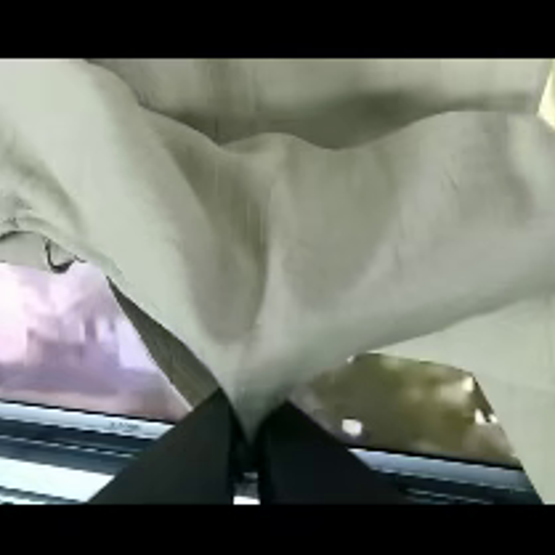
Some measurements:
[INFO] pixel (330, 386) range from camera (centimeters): 35.0
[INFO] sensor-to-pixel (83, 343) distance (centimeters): 38.3
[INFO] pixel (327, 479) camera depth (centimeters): 10.6
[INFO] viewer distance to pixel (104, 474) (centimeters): 40.3
